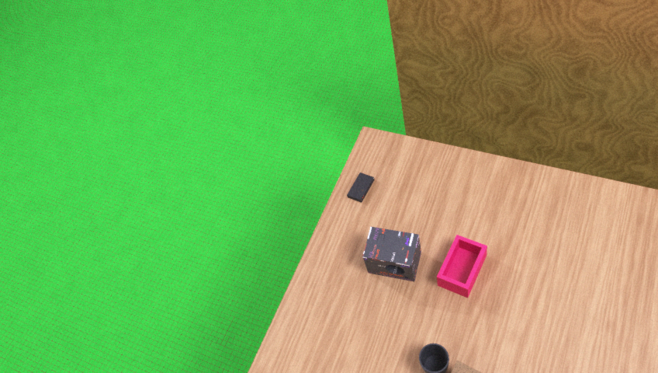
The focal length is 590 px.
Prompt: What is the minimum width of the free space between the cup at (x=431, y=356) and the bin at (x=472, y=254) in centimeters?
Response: 11

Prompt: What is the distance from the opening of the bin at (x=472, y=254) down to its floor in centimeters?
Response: 3

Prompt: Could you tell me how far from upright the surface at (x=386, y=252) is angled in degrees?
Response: 90

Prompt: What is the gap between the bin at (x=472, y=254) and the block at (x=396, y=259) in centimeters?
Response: 4

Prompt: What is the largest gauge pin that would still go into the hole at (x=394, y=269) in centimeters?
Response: 4

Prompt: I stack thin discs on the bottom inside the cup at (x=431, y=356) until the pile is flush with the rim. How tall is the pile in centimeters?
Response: 4

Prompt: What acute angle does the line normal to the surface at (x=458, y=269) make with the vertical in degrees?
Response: 0

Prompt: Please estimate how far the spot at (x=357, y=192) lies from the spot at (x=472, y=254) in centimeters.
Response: 26

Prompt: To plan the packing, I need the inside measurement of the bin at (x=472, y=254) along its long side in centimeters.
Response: 7

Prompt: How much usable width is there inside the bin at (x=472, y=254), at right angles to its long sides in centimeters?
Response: 4

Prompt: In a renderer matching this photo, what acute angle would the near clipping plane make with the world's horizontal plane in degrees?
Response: 34

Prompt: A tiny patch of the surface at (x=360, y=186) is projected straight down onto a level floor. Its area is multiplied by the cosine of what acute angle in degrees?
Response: 0

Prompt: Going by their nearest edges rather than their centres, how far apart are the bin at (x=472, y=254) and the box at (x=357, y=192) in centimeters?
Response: 21

